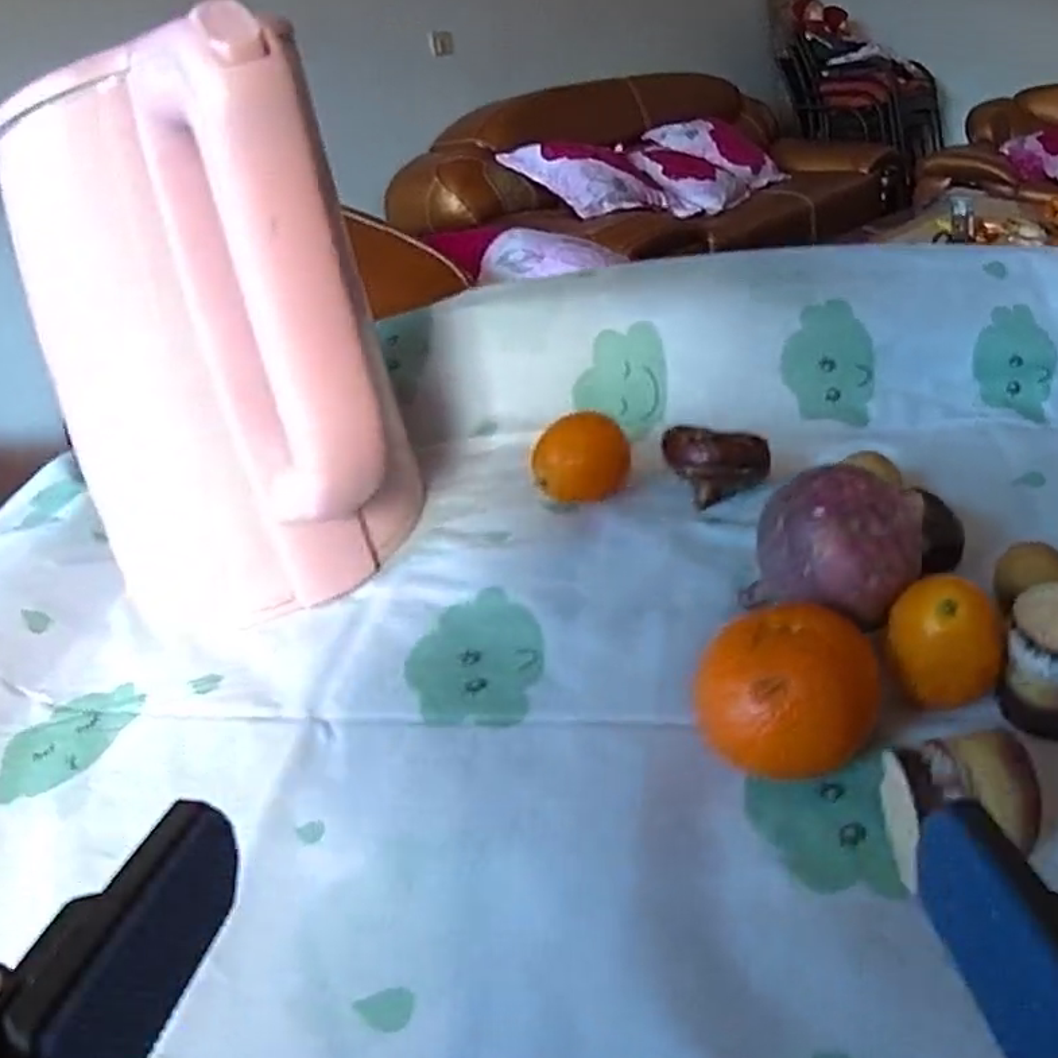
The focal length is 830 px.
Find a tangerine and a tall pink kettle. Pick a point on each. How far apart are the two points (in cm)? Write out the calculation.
Tangerine: pixel (789, 683), depth: about 18.9 cm
Tall pink kettle: pixel (197, 306), depth: about 23.4 cm
Gap across the image: about 20.4 cm
Depth gap = 23.4 - 18.9 = 4.5 cm
Distance = sqrt(gap across the image^2 + depth gap^2) = sqrt(20.4^2 + 4.5^2) = 20.9 cm
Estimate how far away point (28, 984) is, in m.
0.06
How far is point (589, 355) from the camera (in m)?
0.38
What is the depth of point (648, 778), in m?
0.21
